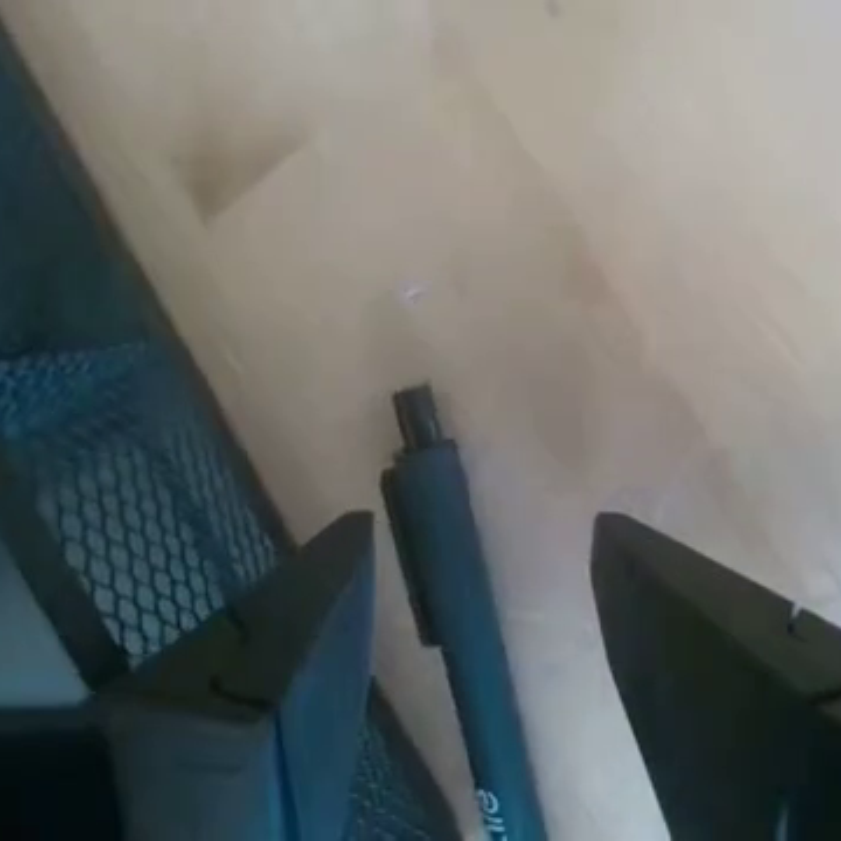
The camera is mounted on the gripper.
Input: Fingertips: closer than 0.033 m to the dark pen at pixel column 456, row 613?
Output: Yes.
